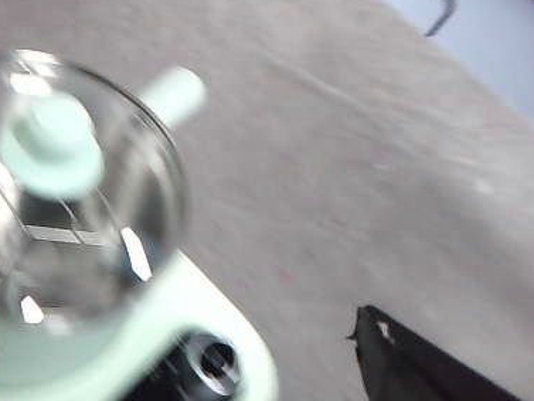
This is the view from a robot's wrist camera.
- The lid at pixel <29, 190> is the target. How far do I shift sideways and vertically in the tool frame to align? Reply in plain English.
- In the gripper's frame, pointing the fingers straight at the lid at pixel <29, 190> calls for a shift of 2.9 inches left and 1.9 inches down.
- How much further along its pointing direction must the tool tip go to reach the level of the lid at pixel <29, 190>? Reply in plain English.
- The fingertips would come level with the lid at pixel <29, 190> after a forward move of 7.6 inches.
